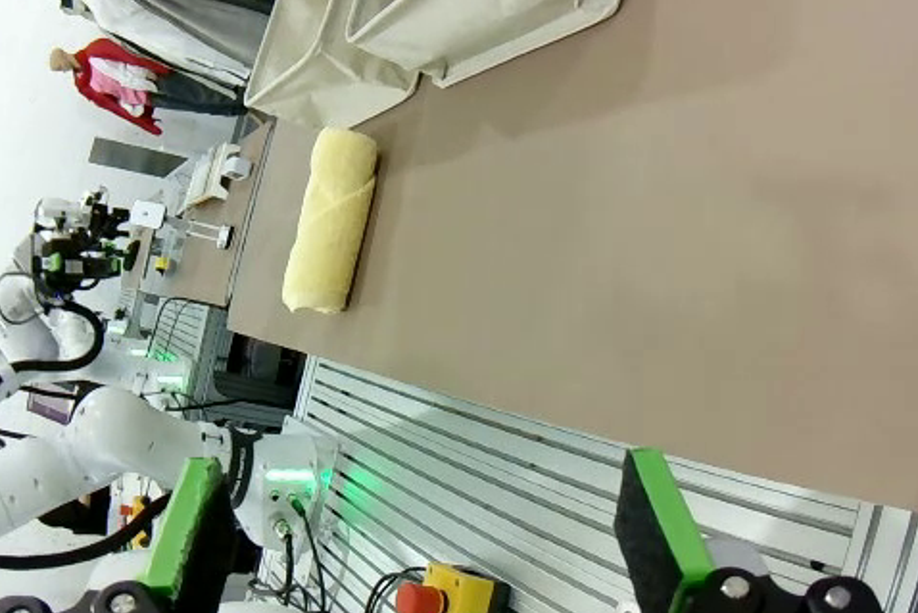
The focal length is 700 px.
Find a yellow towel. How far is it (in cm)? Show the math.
Pixel: (323, 258)
Endpoints: (311, 308), (352, 130)
Apparent span = sqrt((352 - 311)^2 + (308 - 130)^2) = 183 px
Actual span ≈ 21.2 cm
Depth = focal length * actual span / apparent span = 700 * 21.2 / 183 = 81.1 cm
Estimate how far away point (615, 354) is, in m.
0.443
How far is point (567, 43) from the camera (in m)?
0.562
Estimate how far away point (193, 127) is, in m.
4.459
